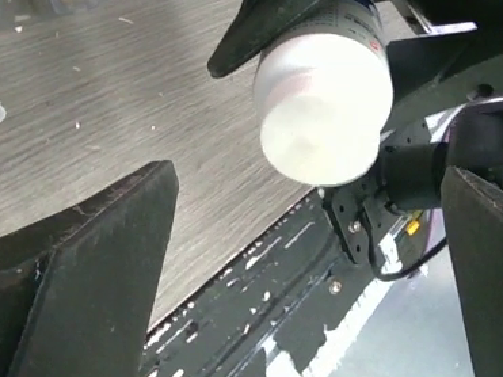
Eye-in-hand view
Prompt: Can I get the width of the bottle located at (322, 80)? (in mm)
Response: 47 millimetres

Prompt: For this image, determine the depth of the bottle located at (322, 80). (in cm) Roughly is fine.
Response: 16 centimetres

